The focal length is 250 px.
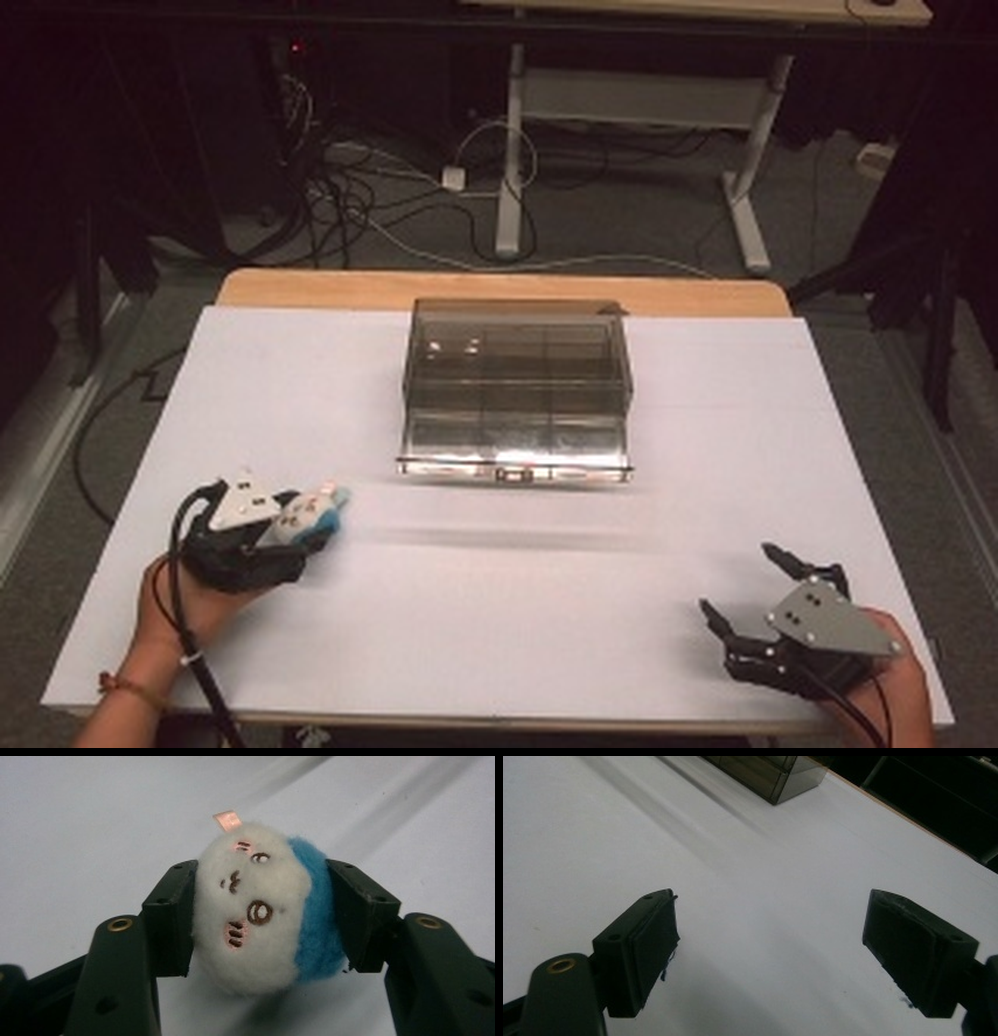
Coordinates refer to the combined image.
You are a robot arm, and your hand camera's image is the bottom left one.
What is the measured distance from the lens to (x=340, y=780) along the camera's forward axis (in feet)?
0.540

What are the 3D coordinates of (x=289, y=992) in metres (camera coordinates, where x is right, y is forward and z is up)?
(0.017, 0.105, -0.040)

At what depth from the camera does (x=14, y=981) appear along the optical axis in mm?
57

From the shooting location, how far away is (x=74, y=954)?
0.398ft

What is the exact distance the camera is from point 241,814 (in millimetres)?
156

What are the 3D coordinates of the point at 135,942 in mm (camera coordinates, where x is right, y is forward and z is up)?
(-29, 66, -12)

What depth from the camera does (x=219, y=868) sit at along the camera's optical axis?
0.088m

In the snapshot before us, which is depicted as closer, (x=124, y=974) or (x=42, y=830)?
(x=124, y=974)

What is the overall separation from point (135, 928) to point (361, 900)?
0.216ft

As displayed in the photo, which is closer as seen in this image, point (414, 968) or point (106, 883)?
point (414, 968)

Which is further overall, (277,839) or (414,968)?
(277,839)

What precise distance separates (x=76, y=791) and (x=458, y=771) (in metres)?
0.257

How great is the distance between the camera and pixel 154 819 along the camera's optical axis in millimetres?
159

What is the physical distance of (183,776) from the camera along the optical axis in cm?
17.7

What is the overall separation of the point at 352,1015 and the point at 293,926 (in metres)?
0.051

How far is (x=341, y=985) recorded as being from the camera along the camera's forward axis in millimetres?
105

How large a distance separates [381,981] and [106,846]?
16.2 centimetres
